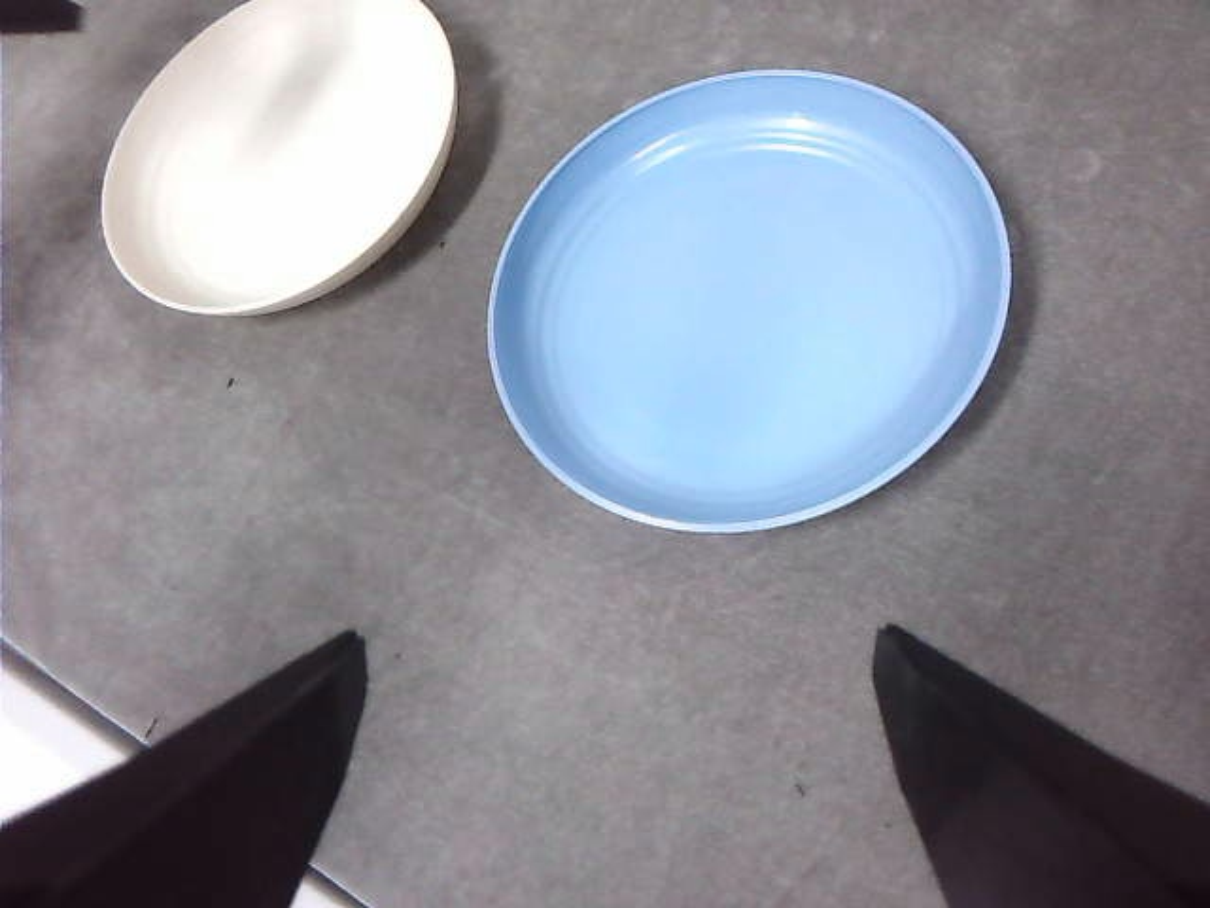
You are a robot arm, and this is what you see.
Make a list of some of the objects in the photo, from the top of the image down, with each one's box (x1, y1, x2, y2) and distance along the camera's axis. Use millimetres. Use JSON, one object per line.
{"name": "white bowl", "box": [102, 0, 456, 314], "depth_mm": 449}
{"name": "blue plate", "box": [488, 72, 1010, 532], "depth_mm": 349}

